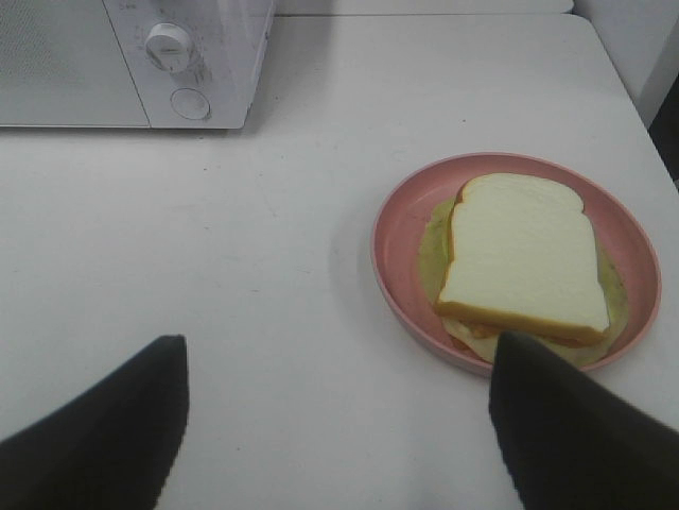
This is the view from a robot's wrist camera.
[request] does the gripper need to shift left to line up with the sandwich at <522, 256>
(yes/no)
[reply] No
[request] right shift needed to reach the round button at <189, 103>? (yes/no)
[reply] No
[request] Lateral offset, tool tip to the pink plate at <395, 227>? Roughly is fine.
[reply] 0.05 m right
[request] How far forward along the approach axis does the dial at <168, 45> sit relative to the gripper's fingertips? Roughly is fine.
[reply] 0.36 m
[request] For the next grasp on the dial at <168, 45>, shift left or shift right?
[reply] Left
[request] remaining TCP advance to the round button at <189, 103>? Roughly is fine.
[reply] 0.41 m
